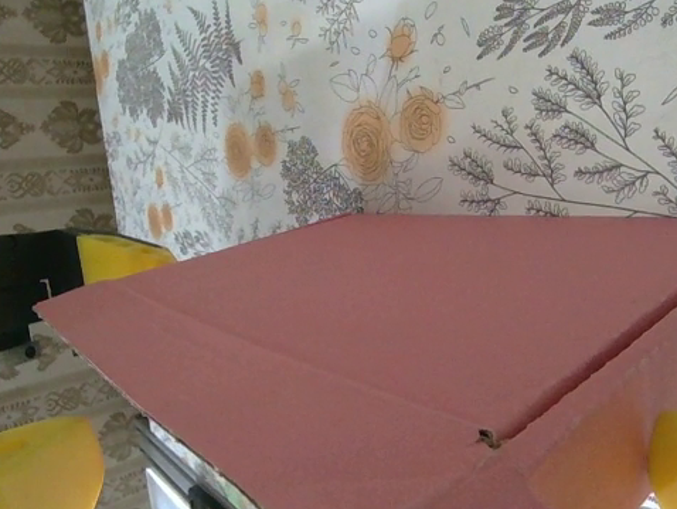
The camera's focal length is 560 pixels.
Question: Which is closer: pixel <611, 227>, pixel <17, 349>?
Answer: pixel <611, 227>

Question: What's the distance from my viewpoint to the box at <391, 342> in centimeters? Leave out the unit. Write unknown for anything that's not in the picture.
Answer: 11.1

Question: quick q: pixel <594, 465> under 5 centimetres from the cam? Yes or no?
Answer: no

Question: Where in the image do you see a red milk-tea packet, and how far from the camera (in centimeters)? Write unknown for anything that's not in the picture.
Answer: unknown

